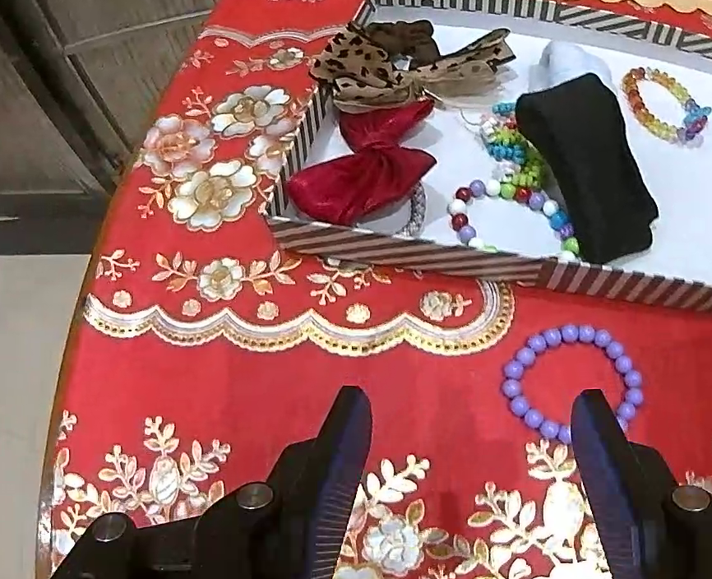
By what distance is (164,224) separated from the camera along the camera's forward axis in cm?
32.1

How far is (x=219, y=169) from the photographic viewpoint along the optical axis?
1.101 feet

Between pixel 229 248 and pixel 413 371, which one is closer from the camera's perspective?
pixel 413 371

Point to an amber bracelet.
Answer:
(665,108)

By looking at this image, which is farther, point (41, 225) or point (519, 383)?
point (41, 225)

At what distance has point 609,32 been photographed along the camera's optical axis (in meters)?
0.32

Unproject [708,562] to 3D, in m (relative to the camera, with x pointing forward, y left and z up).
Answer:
(0.053, -0.049, -0.041)

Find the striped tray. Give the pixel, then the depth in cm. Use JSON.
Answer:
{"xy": [640, 294], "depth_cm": 23.3}

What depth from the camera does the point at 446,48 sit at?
354 millimetres

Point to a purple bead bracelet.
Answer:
(570, 373)

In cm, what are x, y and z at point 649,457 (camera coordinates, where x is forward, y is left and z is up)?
(8.2, -5.5, -3.3)

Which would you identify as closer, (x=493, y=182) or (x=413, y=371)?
(x=413, y=371)

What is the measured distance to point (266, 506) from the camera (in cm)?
8.2

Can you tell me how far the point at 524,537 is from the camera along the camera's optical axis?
208 mm

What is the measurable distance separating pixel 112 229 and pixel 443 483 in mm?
258

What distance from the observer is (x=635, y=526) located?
0.07 m

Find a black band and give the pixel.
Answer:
(589, 167)

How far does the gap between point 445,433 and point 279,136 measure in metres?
0.23

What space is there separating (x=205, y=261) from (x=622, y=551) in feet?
0.92

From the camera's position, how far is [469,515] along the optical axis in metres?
0.22

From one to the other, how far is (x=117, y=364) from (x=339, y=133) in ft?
0.66
